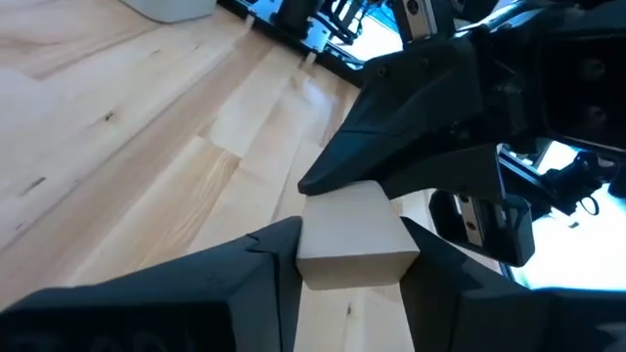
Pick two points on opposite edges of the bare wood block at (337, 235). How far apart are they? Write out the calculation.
Physical size ≈ 3.1 cm
Edge pixels: (300, 238), (407, 230)
Size in pixels = √((407 − 300)² + (238 − 230)²) = 107 px
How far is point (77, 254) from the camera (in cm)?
17.0
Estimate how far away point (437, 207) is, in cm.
20.6
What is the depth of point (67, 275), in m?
0.161
